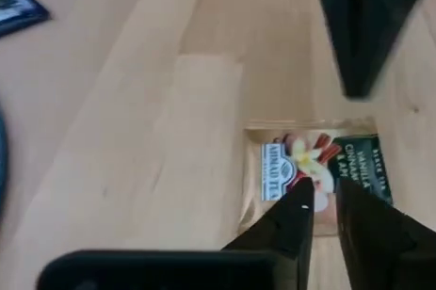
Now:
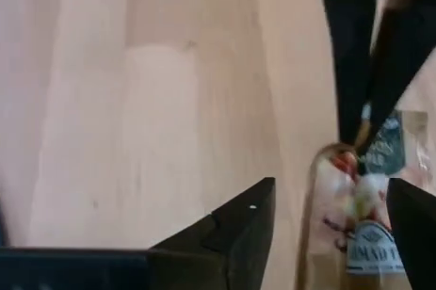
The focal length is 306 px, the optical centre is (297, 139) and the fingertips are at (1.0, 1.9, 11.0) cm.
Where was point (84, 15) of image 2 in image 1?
[151, 22]
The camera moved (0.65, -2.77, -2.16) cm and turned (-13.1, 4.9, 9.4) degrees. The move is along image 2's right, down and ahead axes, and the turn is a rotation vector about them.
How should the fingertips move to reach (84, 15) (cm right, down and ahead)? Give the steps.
In image 1: (151, 22)
Lens distortion: small
Without the rotation = (151, 22) rotated by (13.1, -4.9, -9.4) degrees = (70, -42)
Parallax in y = -42 − 15 = -57 px
Pixels from centre = -42 − 139 = -181 px
Depth = (focal length × move down − pixels from centre × move ahead) / parallax = (306 × (-2.77) − (-181) × (-2.16)) / (-57) = (-847.62 − 390.96) / (-57) = -1238.58 / (-57) = 21.7 cm
Right of the camera ≈ -15.3 cm
Down from the camera ≈ -9.0 cm
Offset = (right, down, depth) − fingertips = (-15.3, -9.0, 21.7) − (1.0, 1.9, 11.0) = (-16.3, -10.9, 10.7) cm
Is that point where the fingertips would close? no
